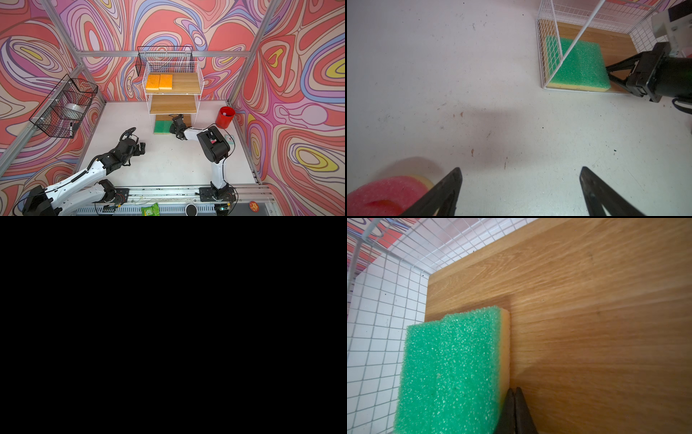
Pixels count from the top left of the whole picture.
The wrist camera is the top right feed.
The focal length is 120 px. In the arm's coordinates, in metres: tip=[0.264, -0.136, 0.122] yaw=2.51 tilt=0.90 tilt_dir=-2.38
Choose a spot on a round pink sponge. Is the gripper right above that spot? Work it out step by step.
Round pink sponge: at (384, 192)
Where the gripper would land: (505, 168)
Gap right in the picture: about -0.135 m
Gap up in the picture: about -0.019 m
Picture right, in the arm's axes = (cos(yaw), sin(yaw)) = (cos(2.51), sin(2.51)) = (-0.807, 0.590)
Picture up, in the arm's axes = (-sin(yaw), cos(yaw)) = (-0.590, -0.807)
Move = gap right * picture right + gap up * picture up = -0.135 * (-0.807, 0.590) + (-0.019) * (-0.590, -0.807) = (0.120, -0.064) m
Target = tip + move = (0.264, -0.136) + (0.120, -0.064) = (0.384, -0.200) m
Distance to move = sqrt(0.120^2 + (-0.064)^2) = 0.136 m
Lined up (within 0.02 m)? 0.136 >= 0.02, so no
